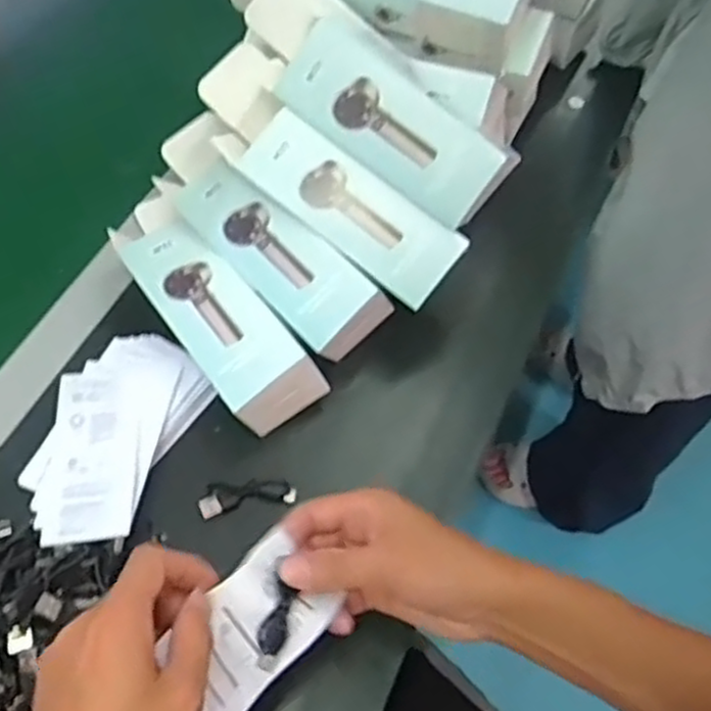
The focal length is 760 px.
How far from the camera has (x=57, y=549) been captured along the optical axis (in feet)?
1.533

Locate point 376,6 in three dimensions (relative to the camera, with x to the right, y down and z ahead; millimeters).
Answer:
(16, -260, 567)

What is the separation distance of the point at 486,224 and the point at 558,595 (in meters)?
0.365

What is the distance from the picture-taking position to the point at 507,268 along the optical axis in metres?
0.689

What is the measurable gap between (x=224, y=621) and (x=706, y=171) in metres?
0.557

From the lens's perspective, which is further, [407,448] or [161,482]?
[407,448]

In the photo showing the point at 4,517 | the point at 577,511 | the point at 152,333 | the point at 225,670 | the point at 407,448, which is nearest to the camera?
the point at 225,670

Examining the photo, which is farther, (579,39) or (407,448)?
(579,39)

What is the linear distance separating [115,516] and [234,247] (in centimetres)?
19.9

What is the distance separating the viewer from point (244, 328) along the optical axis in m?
0.508

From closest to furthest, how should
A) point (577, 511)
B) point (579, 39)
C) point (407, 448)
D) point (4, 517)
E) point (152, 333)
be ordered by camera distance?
point (4, 517) → point (152, 333) → point (407, 448) → point (579, 39) → point (577, 511)

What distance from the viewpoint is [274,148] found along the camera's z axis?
0.529 meters

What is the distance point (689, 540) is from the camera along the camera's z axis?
1375 millimetres

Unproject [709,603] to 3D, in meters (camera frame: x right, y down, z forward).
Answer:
(0.681, 0.477, 1.460)

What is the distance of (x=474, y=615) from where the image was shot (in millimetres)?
392

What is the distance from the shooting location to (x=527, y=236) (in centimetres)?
69.6

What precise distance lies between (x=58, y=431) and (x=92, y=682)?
0.758 feet

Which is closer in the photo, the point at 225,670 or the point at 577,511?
the point at 225,670

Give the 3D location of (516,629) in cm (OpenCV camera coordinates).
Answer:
(8.3, 14.2, 39.3)

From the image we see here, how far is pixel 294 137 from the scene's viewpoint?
527 millimetres

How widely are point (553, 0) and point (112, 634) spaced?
0.636 meters

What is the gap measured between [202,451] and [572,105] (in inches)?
19.62

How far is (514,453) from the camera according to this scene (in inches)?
52.92
